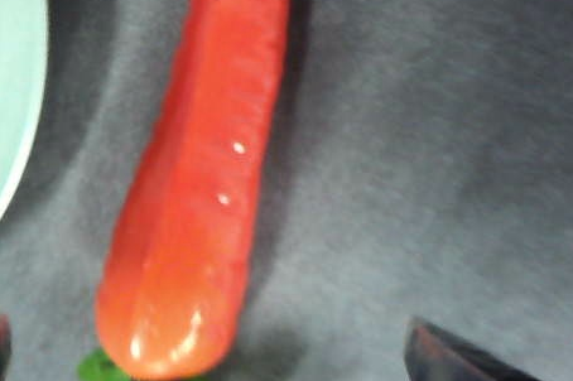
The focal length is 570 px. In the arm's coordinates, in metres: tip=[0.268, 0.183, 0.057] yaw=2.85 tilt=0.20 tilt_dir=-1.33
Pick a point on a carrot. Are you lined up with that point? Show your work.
Carrot: at (201, 162)
Going straight down, the gripper lands at: (216, 307)
Gap right in the picture ≈ -0.005 m
Gap up in the picture ≈ 0.038 m
Picture right, in the arm's axes = (cos(yaw), sin(yaw)) = (cos(2.85), sin(2.85)) = (-0.958, 0.287)
Picture up, in the arm's axes = (-sin(yaw), cos(yaw)) = (-0.287, -0.958)
Move = gap right * picture right + gap up * picture up = -0.005 * (-0.958, 0.287) + 0.038 * (-0.287, -0.958) = (-0.006, -0.038) m
Target = tip + move = (0.268, 0.183) + (-0.006, -0.038) = (0.262, 0.145) m
Length of the move = sqrt((-0.006)^2 + (-0.038)^2) = 0.038 m
Lined up (within 0.02 m)? 0.038 >= 0.02, so no
